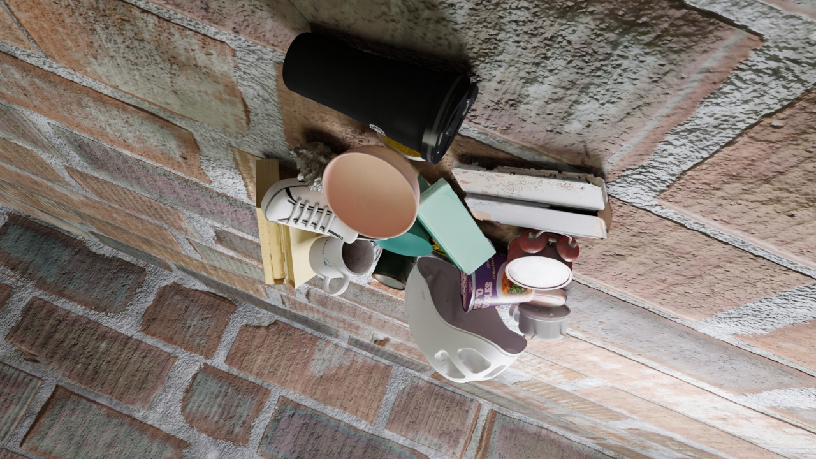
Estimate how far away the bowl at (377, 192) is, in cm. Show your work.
Edges: (323, 192), (419, 192)
Actual span parallel to the image plane ≈ 14.6 cm
Span in pixels = 419 - 323 = 96 px
Focal length ≈ 580 px
Depth = focal length × actual span / span in pixels = 580 × 14.6 / 96 = 88.2 cm
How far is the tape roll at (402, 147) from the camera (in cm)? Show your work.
Edges: (377, 135), (425, 160)
Actual span parallel to the image plane ≈ 7.8 cm
Span in pixels = √((425 - 377)² + (160 - 135)²) = 54 px
Depth = focal length × actual span / span in pixels = 580 × 7.8 / 54 = 83.8 cm
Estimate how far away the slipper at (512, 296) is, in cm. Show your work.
Edges: (461, 296), (565, 291)
Actual span parallel to the image plane ≈ 21.0 cm
Span in pixels = √((565 - 461)² + (296 - 291)²) = 104 px
Depth = focal length × actual span / span in pixels = 580 × 21.0 / 104 = 117.1 cm
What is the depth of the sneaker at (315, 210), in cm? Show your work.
Edges: (260, 206), (358, 233)
Actual span parallel to the image plane ≈ 17.5 cm
Span in pixels = √((358 - 260)² + (233 - 206)²) = 102 px
Depth = focal length × actual span / span in pixels = 580 × 17.5 / 102 = 99.5 cm
